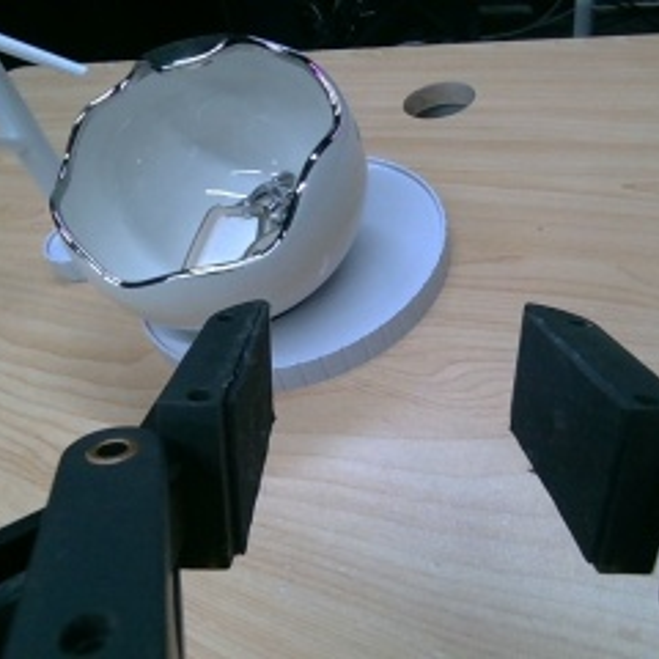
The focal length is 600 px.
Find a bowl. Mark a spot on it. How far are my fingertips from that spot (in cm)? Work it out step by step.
Where the fingertips would meet: at (391, 375), depth ≈ 11.2 cm
Bowl: at (207, 196), depth ≈ 31.5 cm
Ahead = object depth − fingertip depth = 31.5 − 11.2 = 20.3 cm
Right of the fingertips ≈ -8.1 cm
Down from the fingertips ≈ -8.0 cm
Total distance = √(ahead² + right² + down²) = √(20.3² + (-8.1)² + (-8.0)²) = 23.3 cm
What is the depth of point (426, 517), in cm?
21.5
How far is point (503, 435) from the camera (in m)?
0.230
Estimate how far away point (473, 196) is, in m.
0.332
